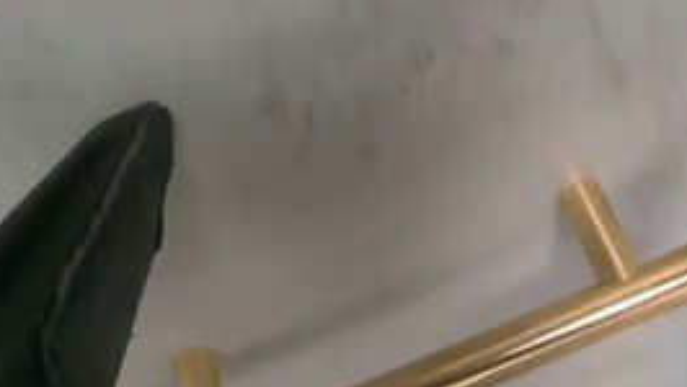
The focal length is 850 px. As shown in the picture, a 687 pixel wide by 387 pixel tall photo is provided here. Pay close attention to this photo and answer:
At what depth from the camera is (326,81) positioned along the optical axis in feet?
0.51

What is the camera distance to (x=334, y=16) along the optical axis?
0.477ft

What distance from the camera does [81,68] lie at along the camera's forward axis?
0.14 metres

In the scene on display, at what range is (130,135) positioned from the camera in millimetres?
126

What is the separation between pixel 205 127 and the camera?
0.16m

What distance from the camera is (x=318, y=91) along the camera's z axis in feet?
0.51

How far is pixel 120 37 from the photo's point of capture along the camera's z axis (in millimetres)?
139
